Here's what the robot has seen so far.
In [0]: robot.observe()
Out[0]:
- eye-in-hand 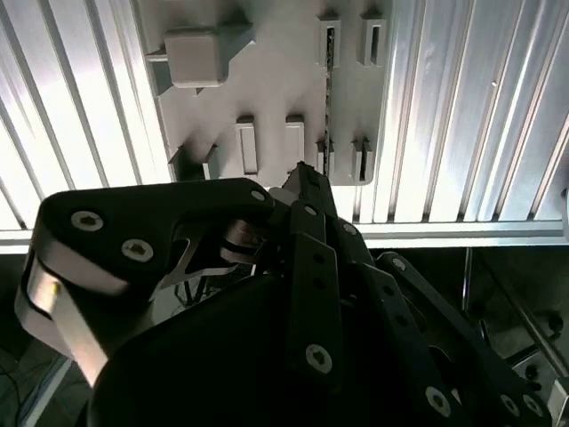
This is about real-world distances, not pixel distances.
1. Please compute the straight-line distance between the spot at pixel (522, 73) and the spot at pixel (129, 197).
Roughly 36cm
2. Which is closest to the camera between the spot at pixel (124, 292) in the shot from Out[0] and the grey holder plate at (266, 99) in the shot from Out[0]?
The spot at pixel (124, 292) in the shot from Out[0]
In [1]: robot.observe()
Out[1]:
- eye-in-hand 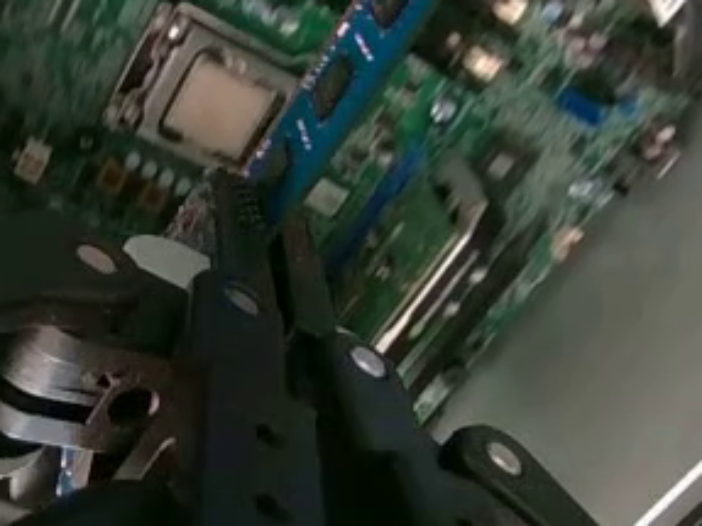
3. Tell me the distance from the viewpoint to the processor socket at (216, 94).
Roughly 36cm
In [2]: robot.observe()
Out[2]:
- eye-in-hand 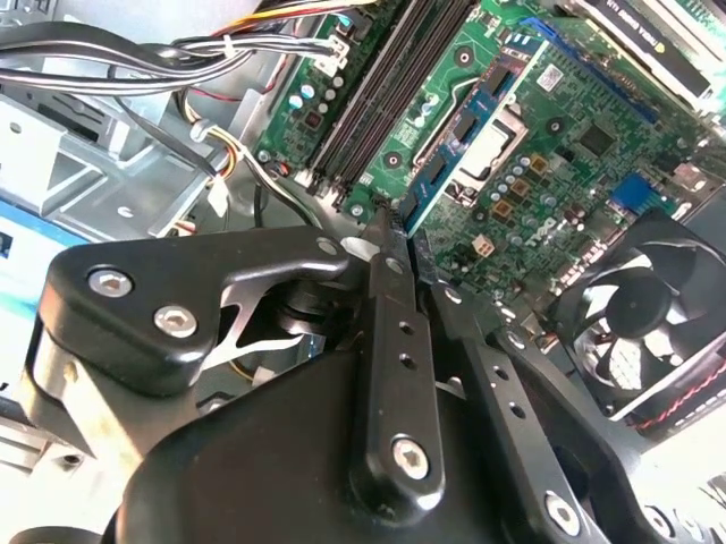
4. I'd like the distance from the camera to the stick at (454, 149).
Roughly 16cm
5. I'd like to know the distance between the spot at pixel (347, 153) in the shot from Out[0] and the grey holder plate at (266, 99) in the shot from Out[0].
Roughly 10cm
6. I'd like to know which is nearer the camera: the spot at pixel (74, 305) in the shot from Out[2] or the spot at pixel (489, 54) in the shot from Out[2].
The spot at pixel (74, 305) in the shot from Out[2]
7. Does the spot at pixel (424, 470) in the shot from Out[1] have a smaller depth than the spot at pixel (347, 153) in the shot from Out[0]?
Yes
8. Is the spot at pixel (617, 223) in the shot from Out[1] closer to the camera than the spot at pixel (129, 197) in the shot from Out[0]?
No
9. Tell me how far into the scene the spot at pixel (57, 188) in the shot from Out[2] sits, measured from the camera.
Roughly 17cm
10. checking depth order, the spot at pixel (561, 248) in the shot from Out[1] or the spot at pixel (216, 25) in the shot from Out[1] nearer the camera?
The spot at pixel (216, 25) in the shot from Out[1]
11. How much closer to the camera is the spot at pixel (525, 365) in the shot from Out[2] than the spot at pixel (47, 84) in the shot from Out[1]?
24cm
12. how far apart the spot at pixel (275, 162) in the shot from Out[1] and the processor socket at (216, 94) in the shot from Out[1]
Roughly 20cm
